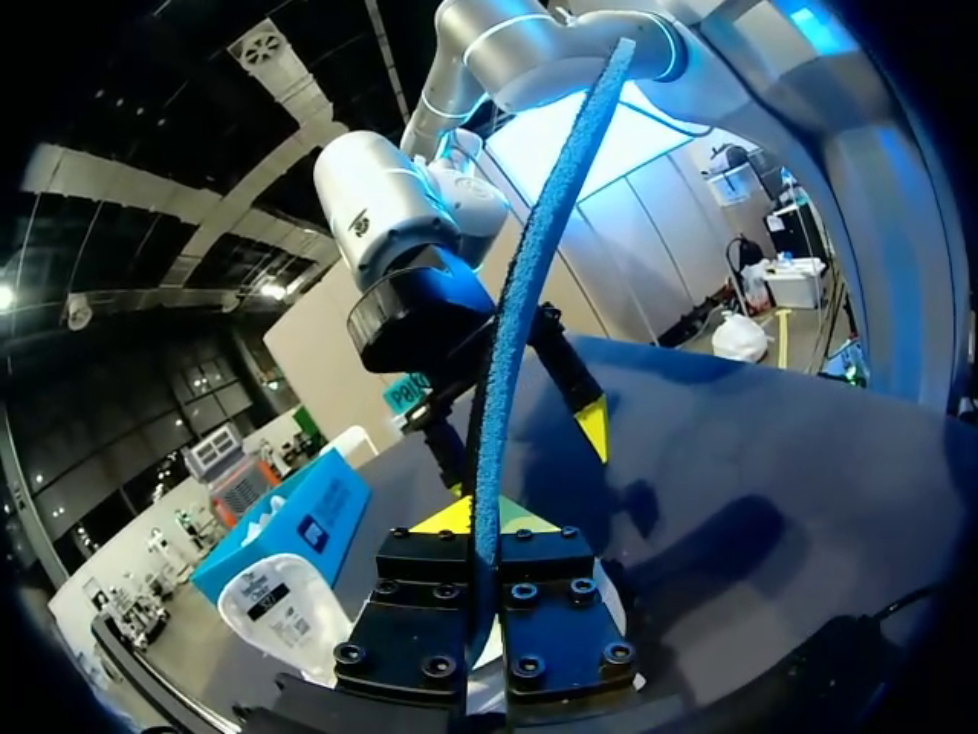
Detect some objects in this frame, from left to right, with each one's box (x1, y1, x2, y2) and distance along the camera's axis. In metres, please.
- blue cardboard box: [191, 451, 370, 604], 0.520 m
- white plastic bag: [711, 312, 767, 362], 1.300 m

